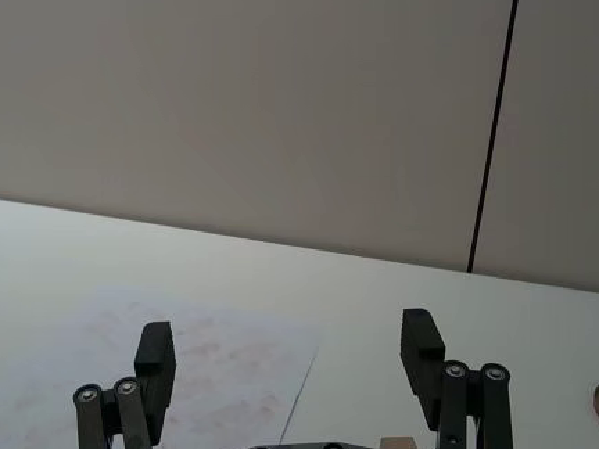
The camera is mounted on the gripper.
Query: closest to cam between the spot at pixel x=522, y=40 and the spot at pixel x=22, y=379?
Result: The spot at pixel x=22, y=379
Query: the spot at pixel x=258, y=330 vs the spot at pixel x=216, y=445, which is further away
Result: The spot at pixel x=258, y=330
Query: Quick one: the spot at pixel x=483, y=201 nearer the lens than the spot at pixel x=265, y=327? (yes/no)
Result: No
